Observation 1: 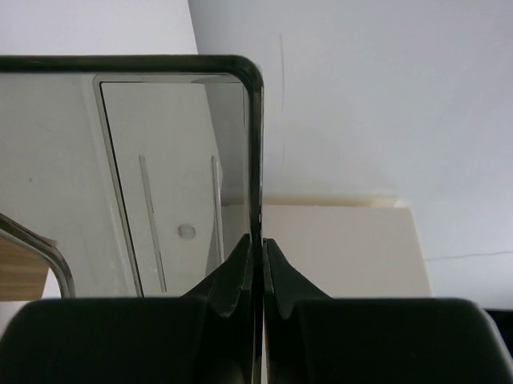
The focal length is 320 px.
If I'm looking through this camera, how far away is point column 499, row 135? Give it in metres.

0.680 meters

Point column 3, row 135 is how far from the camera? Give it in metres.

0.154 meters

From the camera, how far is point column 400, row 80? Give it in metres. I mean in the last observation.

0.606 meters

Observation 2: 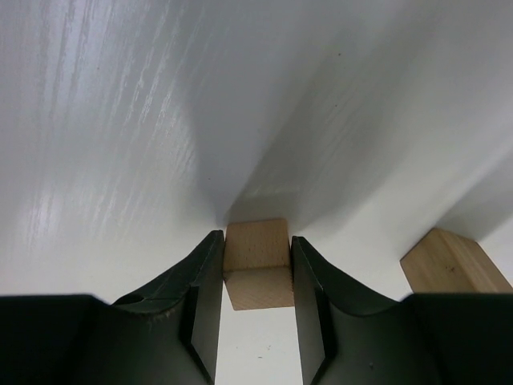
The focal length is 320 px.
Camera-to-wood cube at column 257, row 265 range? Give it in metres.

0.133 meters

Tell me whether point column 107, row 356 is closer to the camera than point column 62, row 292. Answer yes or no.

yes

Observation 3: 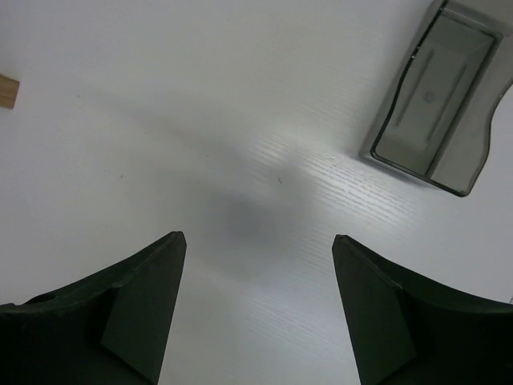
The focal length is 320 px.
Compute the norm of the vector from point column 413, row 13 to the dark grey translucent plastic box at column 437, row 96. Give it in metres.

0.078 meters

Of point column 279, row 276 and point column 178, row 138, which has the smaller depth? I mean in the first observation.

point column 279, row 276

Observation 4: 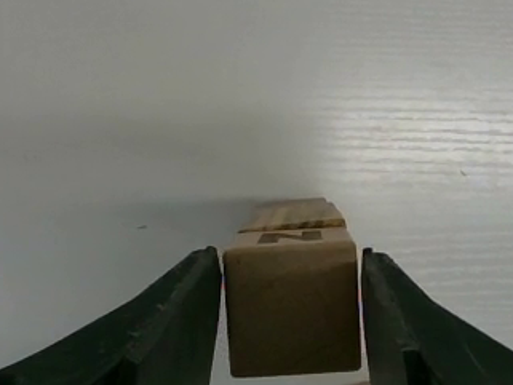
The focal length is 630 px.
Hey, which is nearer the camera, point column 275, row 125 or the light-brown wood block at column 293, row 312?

the light-brown wood block at column 293, row 312

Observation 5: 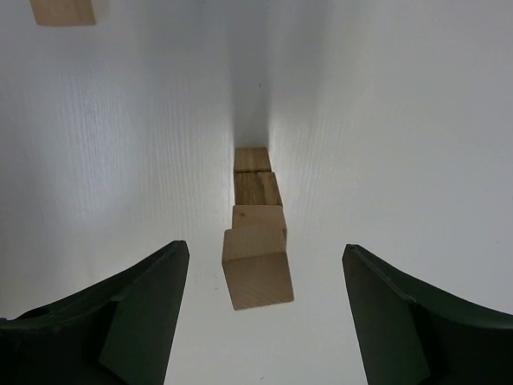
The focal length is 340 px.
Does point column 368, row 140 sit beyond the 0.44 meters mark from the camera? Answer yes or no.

no

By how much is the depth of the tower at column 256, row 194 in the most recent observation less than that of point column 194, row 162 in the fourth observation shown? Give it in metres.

0.068 meters

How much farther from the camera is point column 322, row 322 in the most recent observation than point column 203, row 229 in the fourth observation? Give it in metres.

0.114 meters

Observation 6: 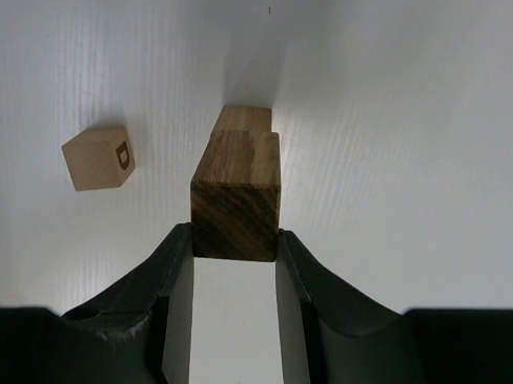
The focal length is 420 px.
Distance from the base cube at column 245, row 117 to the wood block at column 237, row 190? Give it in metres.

0.097 meters

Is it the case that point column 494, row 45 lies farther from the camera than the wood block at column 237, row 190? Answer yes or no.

yes

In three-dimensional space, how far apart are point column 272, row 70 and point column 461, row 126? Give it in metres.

0.119 meters

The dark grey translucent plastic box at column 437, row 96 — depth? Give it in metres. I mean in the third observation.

0.287 meters

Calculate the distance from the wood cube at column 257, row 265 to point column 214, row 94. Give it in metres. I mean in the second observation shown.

0.070 meters

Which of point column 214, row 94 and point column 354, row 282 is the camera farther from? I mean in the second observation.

point column 214, row 94

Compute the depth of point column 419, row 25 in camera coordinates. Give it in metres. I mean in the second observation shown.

0.102 meters

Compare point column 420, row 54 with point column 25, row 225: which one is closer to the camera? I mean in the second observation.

point column 420, row 54

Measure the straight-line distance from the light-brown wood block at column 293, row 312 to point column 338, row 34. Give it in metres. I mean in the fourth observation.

0.175 meters

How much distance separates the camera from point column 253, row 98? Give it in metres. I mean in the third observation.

0.301 meters

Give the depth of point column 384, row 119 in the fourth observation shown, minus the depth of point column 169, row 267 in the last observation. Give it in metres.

0.185 meters

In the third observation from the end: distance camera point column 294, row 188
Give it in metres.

0.288 meters

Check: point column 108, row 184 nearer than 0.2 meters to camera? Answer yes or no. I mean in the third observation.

no

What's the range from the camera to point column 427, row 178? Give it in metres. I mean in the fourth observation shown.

0.283 meters

